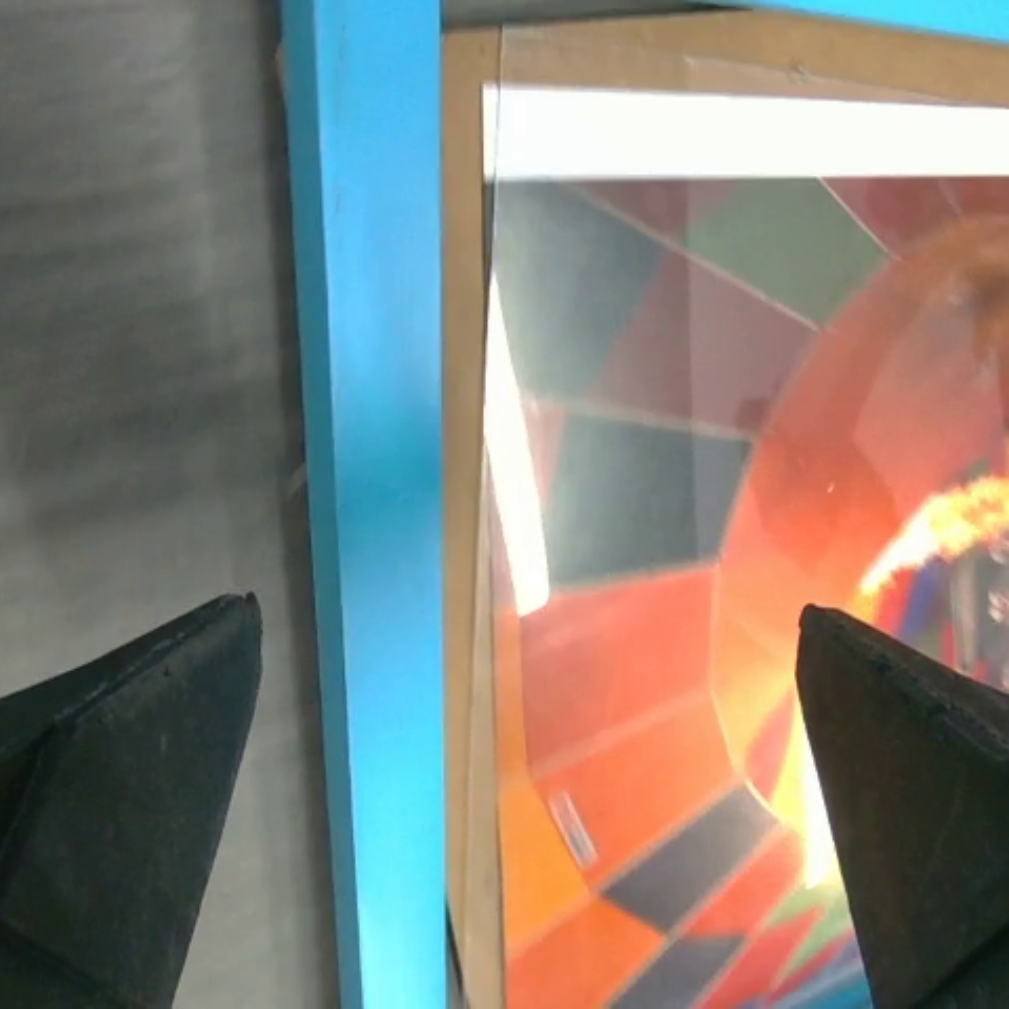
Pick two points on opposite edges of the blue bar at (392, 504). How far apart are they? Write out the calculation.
Physical size ≈ 2.4 cm
Edges: (310, 504), (440, 504)
Apparent size = 440 - 310 = 130 px
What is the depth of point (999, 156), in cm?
24.4
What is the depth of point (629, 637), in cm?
23.4
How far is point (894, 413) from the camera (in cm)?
25.6
